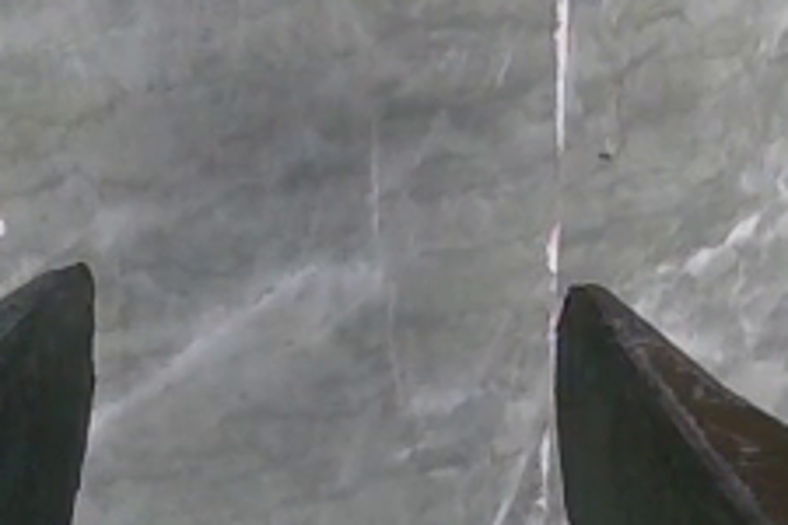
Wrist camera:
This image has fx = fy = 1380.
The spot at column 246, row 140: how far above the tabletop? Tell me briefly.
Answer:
It's 0.0 centimetres up.
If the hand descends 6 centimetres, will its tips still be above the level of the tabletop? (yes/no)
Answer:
yes
